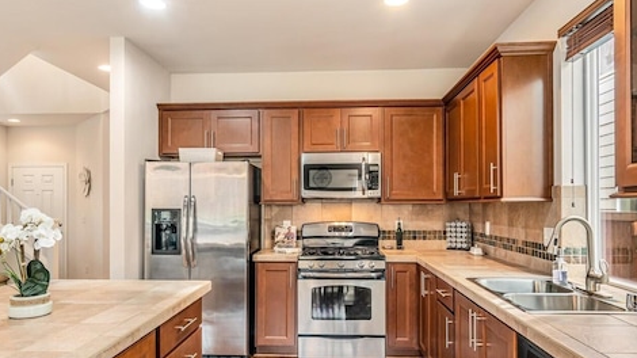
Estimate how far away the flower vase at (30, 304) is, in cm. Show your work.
Opposite edges: (8, 308), (52, 305)
Physical span ≈ 16.9 cm
Span in pixels = sqrt((52 - 8)^2 + (308 - 305)^2) = 44 px
Focal length ≈ 420 px
Distance = focal length * physical span / span in pixels = 420 * 16.9 / 44 = 161.3 cm
